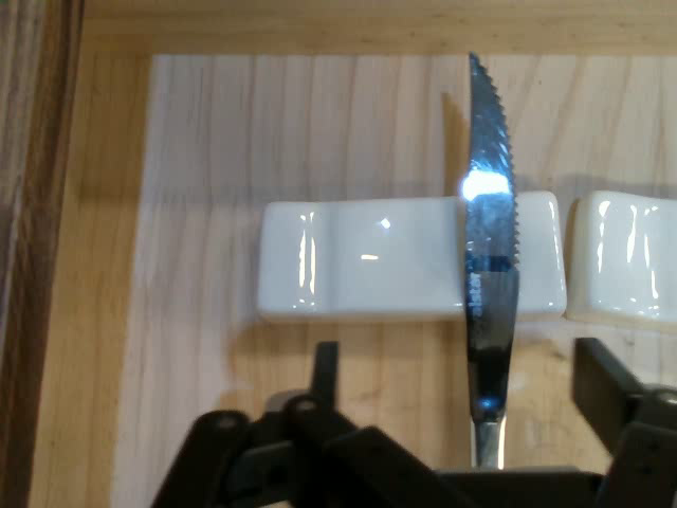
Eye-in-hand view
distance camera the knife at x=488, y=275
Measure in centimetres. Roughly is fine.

22 cm

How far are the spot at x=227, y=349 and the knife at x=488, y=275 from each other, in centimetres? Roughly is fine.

10 cm

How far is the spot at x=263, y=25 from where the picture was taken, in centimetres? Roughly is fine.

24 cm

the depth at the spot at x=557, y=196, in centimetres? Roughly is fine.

24 cm

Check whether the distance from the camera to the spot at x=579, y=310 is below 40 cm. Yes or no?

yes

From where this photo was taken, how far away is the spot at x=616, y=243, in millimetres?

219 mm

